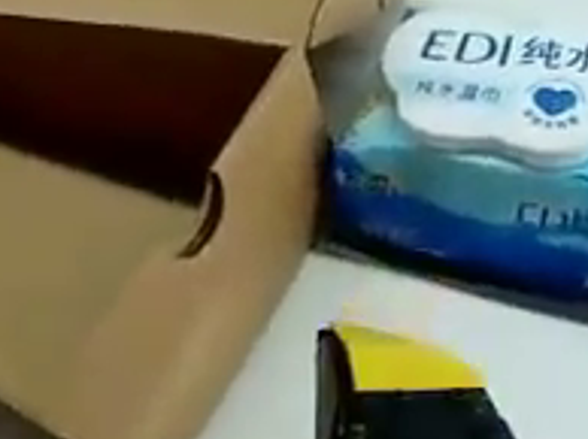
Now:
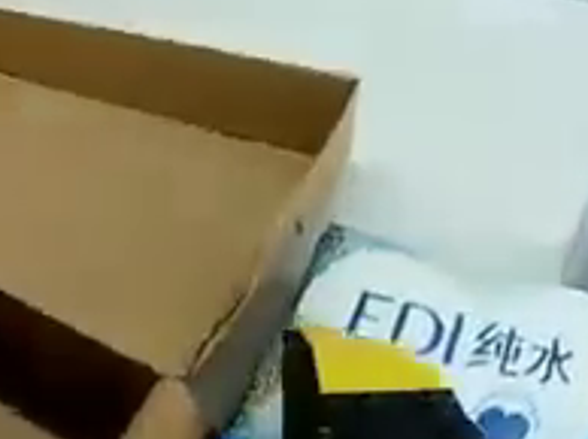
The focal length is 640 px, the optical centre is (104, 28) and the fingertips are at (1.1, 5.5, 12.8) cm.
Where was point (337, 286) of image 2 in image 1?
[413, 29]
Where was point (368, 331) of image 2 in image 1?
[437, 53]
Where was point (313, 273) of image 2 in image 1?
[394, 28]
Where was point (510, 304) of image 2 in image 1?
[550, 26]
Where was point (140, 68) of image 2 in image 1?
out of view
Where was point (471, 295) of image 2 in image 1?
[519, 24]
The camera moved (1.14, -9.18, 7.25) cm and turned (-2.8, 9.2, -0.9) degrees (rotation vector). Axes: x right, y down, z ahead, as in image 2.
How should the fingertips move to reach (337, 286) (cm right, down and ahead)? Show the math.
Same point in image 1: (413, 29)
Lens distortion: too large to triangulate
Depth ~ 18.2 cm
Right of the camera ~ 7.4 cm
Down from the camera ~ 8.2 cm
From the fingertips = (right, down, depth) - fingertips = (7.4, 8.2, 18.2) - (1.1, 5.5, 12.8) = (6.3, 2.7, 5.4) cm
If I closed now, would that point be between the fingertips? no
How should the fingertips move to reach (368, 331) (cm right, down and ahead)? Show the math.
Same point in image 1: (437, 53)
Lens distortion: too large to triangulate
Depth ~ 16.6 cm
Right of the camera ~ 8.0 cm
Down from the camera ~ 9.2 cm
From the fingertips = (right, down, depth) - fingertips = (8.0, 9.2, 16.6) - (1.1, 5.5, 12.8) = (6.9, 3.7, 3.8) cm
If I closed now, would that point be between the fingertips? no
